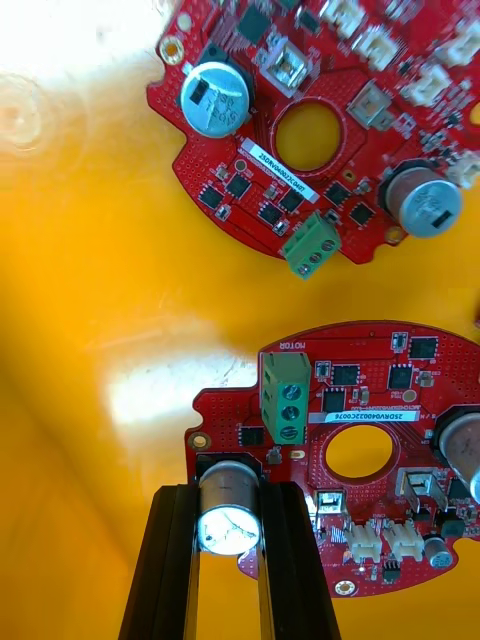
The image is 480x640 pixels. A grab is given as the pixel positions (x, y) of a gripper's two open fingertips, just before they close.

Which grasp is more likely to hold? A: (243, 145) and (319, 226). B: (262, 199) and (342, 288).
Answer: B

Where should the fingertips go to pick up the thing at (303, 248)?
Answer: [[275, 211], [342, 271]]

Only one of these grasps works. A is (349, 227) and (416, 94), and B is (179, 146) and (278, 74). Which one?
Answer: B

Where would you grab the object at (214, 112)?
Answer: [[146, 58], [281, 132]]

